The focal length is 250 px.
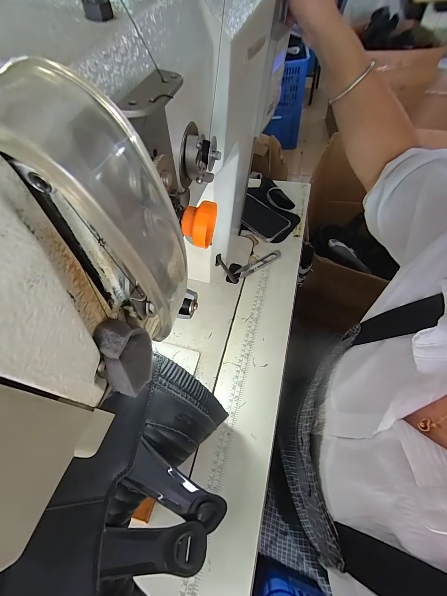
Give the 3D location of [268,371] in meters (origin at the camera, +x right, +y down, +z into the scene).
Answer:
(0.078, 0.128, 0.441)

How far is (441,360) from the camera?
0.685 ft

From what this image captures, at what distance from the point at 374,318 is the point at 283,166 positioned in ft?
3.079

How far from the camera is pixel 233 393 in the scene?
42.6cm

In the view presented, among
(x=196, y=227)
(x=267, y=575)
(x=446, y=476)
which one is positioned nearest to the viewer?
(x=196, y=227)

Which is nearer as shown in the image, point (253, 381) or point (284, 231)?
point (253, 381)

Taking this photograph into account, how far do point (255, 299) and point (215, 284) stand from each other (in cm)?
9.2

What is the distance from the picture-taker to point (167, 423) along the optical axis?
9.89 inches

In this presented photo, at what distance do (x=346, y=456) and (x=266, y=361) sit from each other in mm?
208

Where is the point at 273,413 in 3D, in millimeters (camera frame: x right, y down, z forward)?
(81, 186, 404)

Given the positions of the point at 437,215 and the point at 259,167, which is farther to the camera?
the point at 259,167

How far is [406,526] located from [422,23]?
291.1 cm

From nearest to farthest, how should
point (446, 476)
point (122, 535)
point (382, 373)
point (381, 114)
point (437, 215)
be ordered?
point (446, 476), point (122, 535), point (382, 373), point (437, 215), point (381, 114)

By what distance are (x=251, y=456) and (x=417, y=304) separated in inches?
11.86

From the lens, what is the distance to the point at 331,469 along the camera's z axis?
25.2 cm

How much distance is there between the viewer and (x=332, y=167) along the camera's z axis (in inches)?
42.83

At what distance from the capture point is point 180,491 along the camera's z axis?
0.780ft

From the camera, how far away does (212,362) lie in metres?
0.453

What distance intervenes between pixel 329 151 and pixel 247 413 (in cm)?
103.7

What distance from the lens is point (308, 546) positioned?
1.344ft

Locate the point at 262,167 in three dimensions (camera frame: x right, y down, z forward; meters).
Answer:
(0.195, -0.655, 1.262)

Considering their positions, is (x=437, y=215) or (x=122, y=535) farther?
(x=437, y=215)

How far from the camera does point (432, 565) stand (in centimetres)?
16.9
